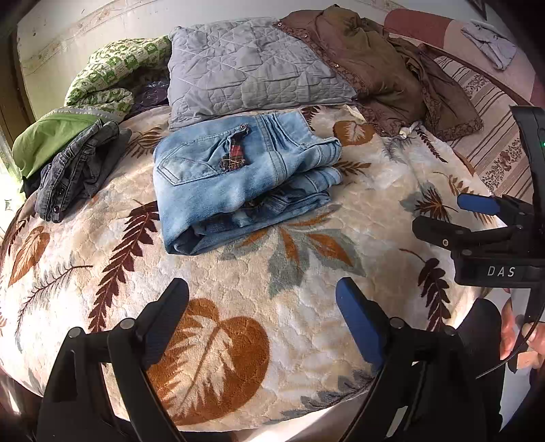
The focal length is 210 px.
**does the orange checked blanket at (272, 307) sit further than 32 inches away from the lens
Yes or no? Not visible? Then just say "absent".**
absent

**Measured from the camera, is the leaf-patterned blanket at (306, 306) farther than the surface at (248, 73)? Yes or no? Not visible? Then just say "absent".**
No.

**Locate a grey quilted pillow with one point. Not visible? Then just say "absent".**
(245, 68)

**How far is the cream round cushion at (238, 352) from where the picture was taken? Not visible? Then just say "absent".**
absent

